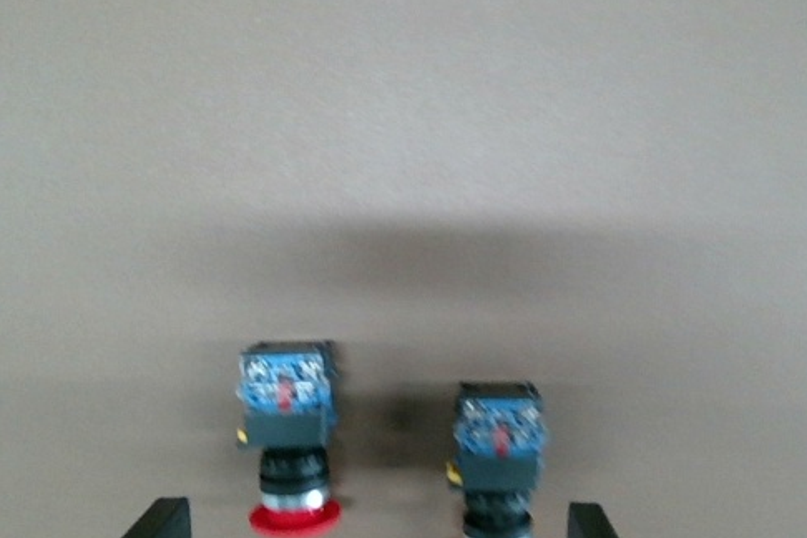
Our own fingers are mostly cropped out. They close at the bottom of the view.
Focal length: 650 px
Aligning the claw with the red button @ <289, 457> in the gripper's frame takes 4.5 cm left and 2.2 cm down.
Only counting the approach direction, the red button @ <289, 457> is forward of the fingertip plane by 9.7 cm.
